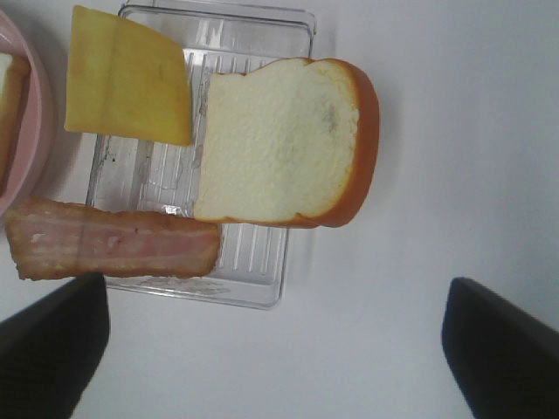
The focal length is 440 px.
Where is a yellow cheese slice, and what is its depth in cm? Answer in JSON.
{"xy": [127, 82], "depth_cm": 29.7}
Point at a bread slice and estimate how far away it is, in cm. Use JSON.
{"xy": [292, 139], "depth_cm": 26.3}
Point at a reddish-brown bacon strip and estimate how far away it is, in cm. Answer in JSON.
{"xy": [58, 240], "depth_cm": 26.6}
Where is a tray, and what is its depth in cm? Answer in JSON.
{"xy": [141, 175], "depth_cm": 33.5}
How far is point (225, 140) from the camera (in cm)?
29.9
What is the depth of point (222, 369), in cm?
32.1
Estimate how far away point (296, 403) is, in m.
0.317
